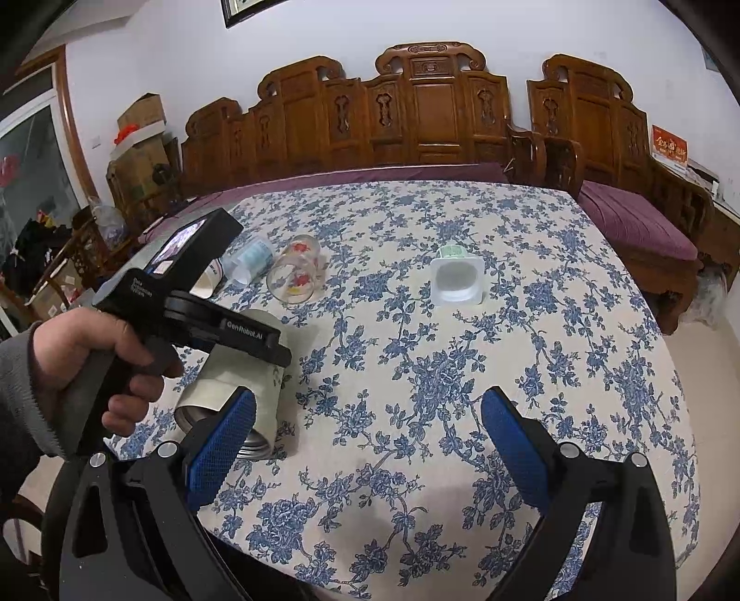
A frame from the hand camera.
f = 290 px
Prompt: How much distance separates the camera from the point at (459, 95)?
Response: 98 cm.

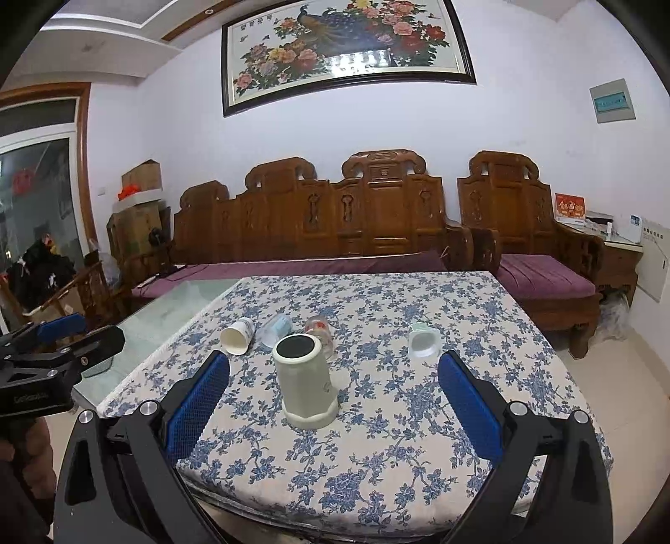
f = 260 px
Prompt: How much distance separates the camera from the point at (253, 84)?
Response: 141 cm.

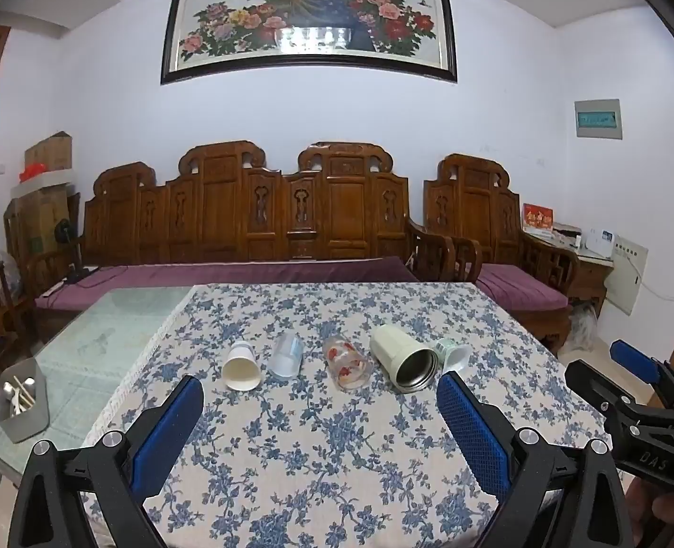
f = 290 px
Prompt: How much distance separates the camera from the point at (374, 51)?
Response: 135 cm.

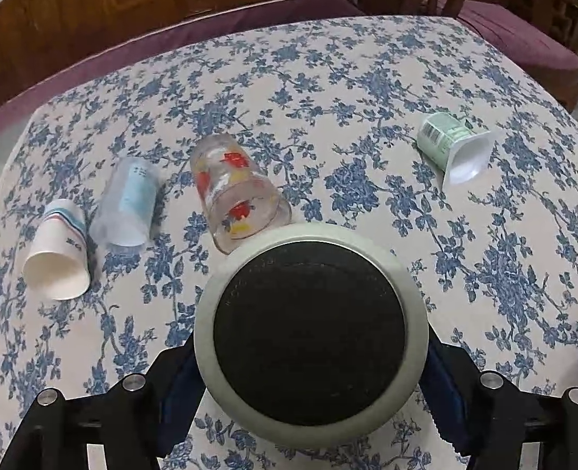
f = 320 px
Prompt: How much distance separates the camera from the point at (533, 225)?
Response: 26 cm.

